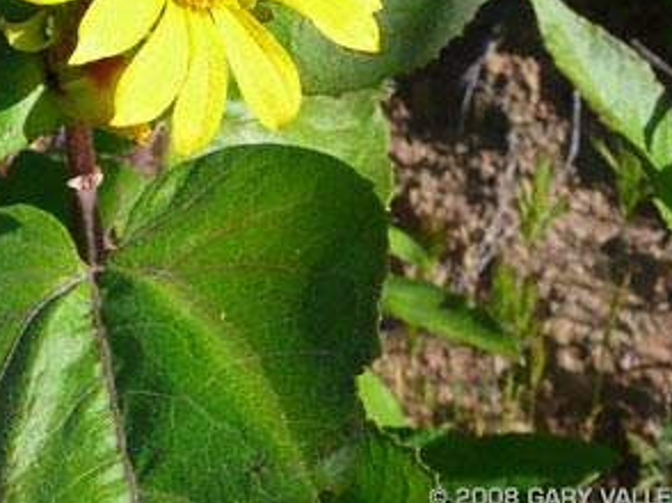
The plant stem at [85, 195] has a depth from the camera of 27 centimeters.
